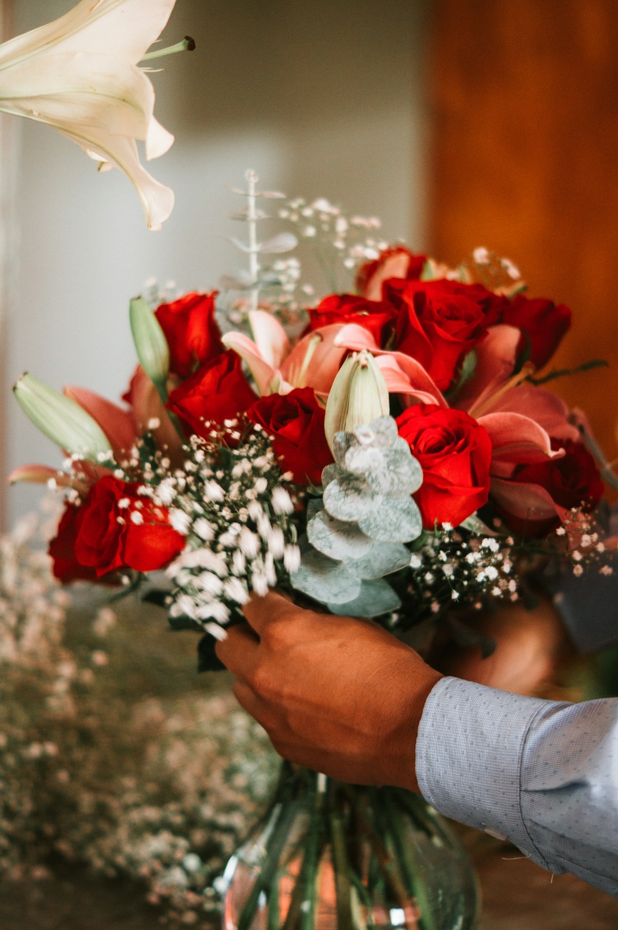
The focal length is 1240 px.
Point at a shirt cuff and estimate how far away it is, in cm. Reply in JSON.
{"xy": [478, 756], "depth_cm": 61.8}
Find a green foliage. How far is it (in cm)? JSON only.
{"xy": [362, 523], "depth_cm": 62.7}
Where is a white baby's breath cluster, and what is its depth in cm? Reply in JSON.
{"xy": [228, 526], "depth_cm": 68.5}
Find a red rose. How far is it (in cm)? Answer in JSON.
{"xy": [114, 534], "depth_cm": 67.4}
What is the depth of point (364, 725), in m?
0.646
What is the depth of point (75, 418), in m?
0.721
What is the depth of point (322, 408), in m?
0.653
